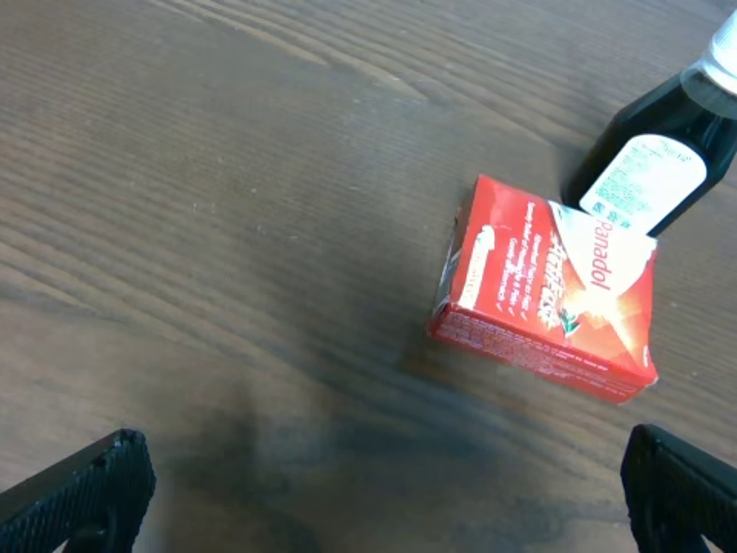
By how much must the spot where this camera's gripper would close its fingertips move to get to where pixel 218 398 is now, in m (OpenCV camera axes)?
(-0.056, 0.012, 0.091)

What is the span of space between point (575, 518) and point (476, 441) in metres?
0.04

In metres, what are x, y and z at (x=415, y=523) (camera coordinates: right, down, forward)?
(0.017, 0.087, 0.176)

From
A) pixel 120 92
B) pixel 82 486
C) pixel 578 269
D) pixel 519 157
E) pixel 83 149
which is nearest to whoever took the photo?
pixel 82 486

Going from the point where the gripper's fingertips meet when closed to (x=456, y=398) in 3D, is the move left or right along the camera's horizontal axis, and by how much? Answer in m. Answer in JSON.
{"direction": "right", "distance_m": 0.035}

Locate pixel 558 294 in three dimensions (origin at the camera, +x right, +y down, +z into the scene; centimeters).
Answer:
(7.5, 0.7, 19.6)

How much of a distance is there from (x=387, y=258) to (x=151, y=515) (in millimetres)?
135

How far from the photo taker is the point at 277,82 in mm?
276

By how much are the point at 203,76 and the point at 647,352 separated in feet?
0.83

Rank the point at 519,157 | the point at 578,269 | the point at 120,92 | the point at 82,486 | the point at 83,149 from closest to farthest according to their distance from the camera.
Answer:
1. the point at 82,486
2. the point at 578,269
3. the point at 83,149
4. the point at 120,92
5. the point at 519,157

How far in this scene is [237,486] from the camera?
6.79 inches

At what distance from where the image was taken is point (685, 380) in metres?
0.22

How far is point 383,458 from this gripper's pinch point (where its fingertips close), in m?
0.10

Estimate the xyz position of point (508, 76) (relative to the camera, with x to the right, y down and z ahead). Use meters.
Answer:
(0.089, -0.127, 0.314)

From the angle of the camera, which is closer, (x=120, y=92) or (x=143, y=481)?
(x=143, y=481)

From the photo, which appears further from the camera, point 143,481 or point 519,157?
point 519,157

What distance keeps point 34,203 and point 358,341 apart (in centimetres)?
15.0

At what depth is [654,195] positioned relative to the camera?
0.22 m

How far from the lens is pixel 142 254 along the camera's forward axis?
210 mm

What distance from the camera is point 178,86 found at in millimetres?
261

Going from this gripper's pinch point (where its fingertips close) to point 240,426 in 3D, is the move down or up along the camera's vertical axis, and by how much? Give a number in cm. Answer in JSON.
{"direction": "down", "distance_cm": 2.1}

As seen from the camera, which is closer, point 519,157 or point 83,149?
point 83,149

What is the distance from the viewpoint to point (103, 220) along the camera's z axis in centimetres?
21.5

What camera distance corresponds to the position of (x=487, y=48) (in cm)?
32.5

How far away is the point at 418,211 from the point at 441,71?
0.11 m

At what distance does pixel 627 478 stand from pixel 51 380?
0.18 metres

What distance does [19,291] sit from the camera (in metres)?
0.19
